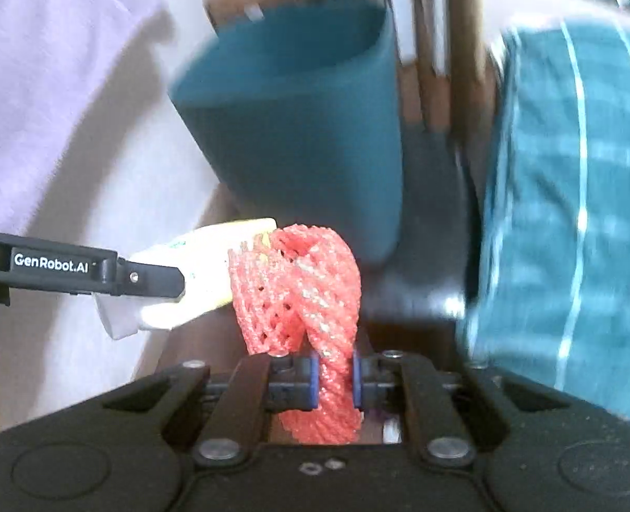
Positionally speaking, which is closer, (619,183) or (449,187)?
(619,183)

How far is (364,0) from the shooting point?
33.6cm

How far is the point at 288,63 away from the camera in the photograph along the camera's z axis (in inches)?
17.42

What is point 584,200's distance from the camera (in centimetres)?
32.8

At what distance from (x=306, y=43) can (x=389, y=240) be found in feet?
0.832

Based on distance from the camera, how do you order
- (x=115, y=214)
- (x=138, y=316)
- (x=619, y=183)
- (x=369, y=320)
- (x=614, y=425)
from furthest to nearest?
(x=115, y=214) > (x=369, y=320) > (x=619, y=183) > (x=138, y=316) > (x=614, y=425)

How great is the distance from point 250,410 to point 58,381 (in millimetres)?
892

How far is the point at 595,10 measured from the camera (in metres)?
0.984

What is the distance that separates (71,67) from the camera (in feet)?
1.685

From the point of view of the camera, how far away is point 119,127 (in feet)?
2.710

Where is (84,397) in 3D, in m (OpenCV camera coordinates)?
(-0.562, 0.342, 0.778)

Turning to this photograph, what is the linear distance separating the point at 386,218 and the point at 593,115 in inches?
10.67

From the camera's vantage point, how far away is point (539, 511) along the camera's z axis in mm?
38

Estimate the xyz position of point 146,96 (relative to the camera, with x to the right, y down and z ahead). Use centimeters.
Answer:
(-44.6, -41.1, 88.9)

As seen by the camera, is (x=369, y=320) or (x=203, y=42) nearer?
(x=369, y=320)

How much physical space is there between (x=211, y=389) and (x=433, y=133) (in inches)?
21.69

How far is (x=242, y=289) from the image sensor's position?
0.134 metres
